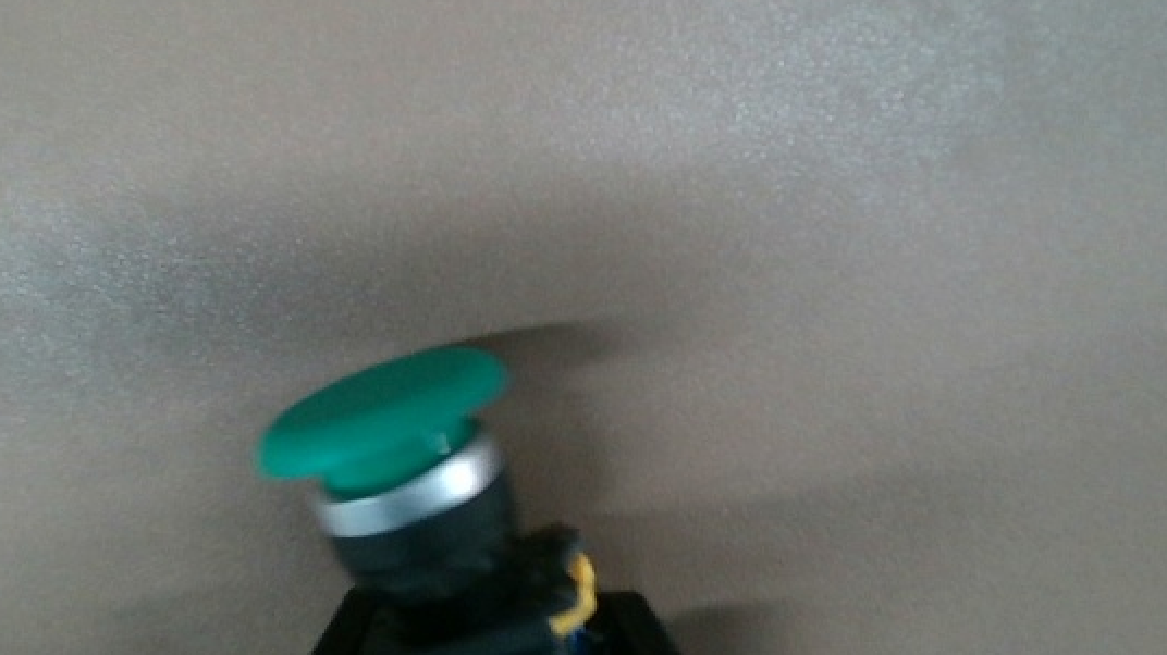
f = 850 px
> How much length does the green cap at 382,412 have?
Probably 3.8 centimetres.
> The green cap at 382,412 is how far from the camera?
Depth: 12.2 centimetres.
